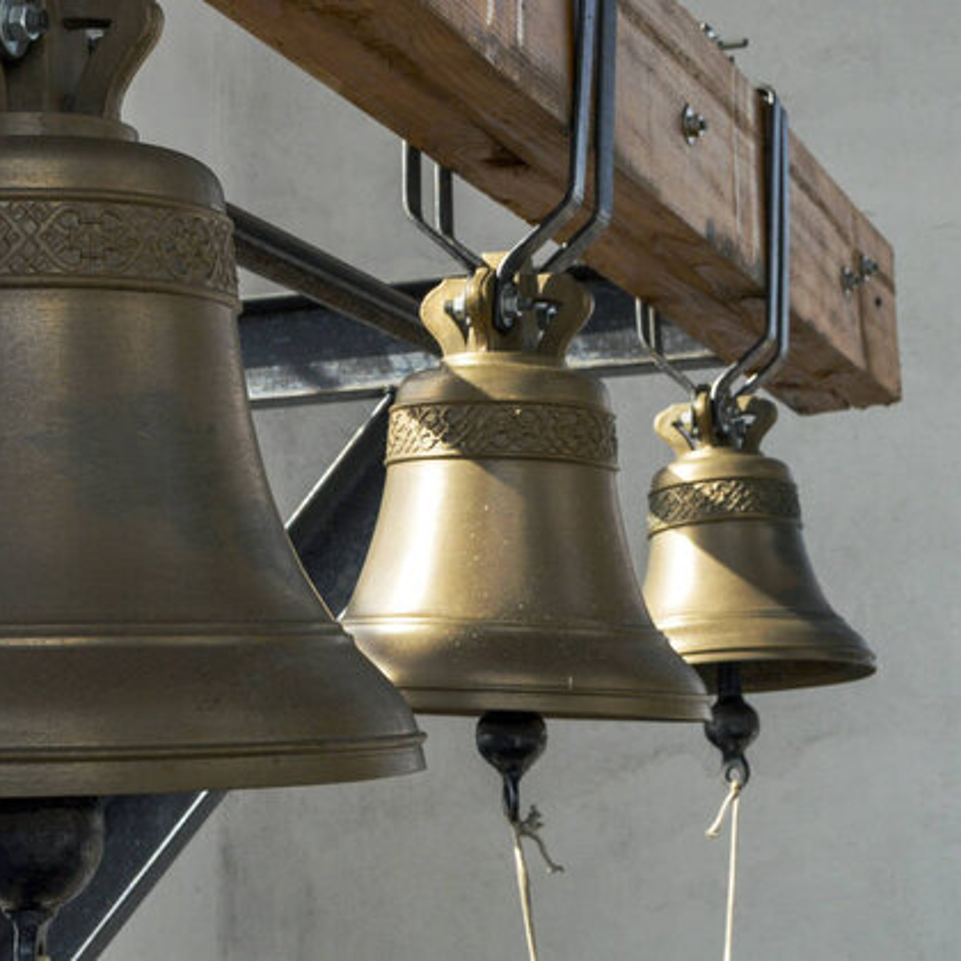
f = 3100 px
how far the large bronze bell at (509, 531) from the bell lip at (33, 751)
about 0.70 m
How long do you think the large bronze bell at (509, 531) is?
about 0.31 m
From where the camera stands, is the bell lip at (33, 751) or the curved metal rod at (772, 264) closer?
the bell lip
